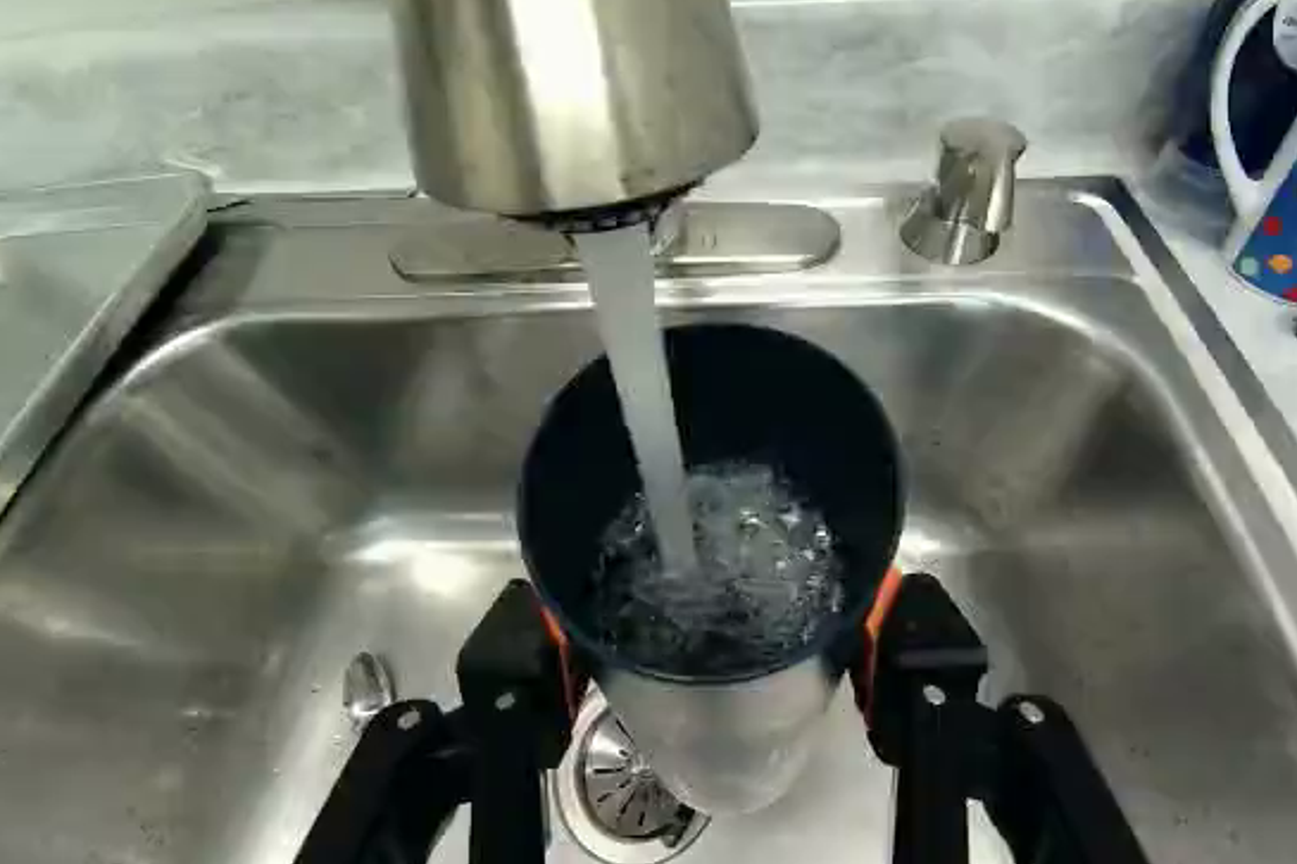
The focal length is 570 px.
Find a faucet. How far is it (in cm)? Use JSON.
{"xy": [574, 63], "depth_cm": 7.0}
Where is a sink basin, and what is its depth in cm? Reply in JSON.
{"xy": [277, 503], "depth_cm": 37.2}
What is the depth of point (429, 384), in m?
0.351
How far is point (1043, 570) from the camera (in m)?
0.347
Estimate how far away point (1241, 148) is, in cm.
27.8
